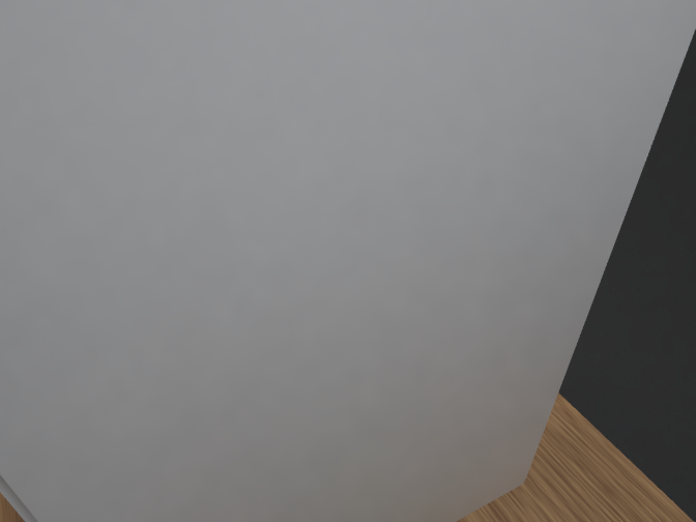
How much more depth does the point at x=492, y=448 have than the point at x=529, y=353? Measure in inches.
3.5

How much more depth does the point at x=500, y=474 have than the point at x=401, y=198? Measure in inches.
13.3

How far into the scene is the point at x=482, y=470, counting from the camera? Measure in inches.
24.2

